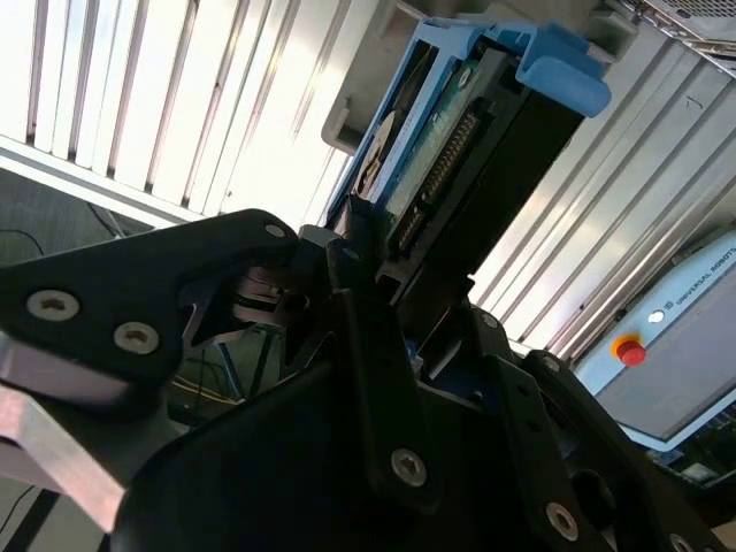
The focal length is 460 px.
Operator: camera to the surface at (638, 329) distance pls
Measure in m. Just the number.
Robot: 0.528
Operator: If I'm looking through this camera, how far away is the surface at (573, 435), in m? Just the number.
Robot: 0.102
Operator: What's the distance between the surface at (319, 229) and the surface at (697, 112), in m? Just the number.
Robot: 0.485
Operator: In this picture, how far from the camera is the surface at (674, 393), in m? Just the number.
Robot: 0.589
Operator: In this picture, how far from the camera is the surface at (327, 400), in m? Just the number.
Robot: 0.079
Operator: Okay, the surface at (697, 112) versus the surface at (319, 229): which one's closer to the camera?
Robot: surface at (319, 229)
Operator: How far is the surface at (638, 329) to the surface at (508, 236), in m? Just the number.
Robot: 0.191
